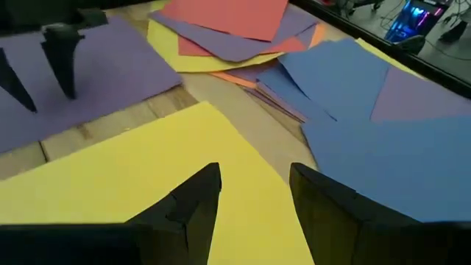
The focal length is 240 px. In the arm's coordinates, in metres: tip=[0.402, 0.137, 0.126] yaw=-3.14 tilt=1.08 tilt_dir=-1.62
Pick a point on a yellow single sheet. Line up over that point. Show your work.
Yellow single sheet: at (140, 177)
Going straight down, the gripper lands at: (232, 254)
Error right in the image ≈ -0.095 m
Error up in the image ≈ 0.070 m
Image right, in the arm's axes = (cos(yaw), sin(yaw)) = (cos(-3.14), sin(-3.14)) = (-1.000, -0.002)
Image up, in the arm's axes = (-sin(yaw), cos(yaw)) = (0.002, -1.000)
Move = error right × image right + error up × image up = -0.095 × (-1.000, -0.002) + 0.070 × (0.002, -1.000) = (0.095, -0.070) m
Target = tip + move = (0.402, 0.137) + (0.095, -0.070) = (0.497, 0.067) m
Length of the move = √(0.095² + (-0.070)²) = 0.118 m
Lined up already (within 0.02 m)? 0.118 ≥ 0.02, so no
